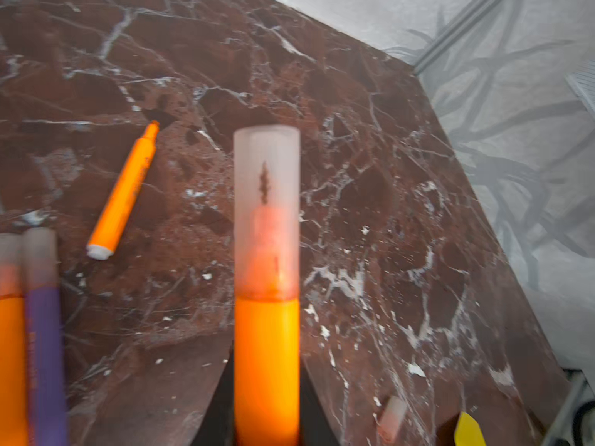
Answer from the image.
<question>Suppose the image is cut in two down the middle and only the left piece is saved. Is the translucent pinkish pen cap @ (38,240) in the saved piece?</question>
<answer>yes</answer>
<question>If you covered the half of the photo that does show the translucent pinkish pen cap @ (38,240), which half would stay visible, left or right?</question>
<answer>right</answer>
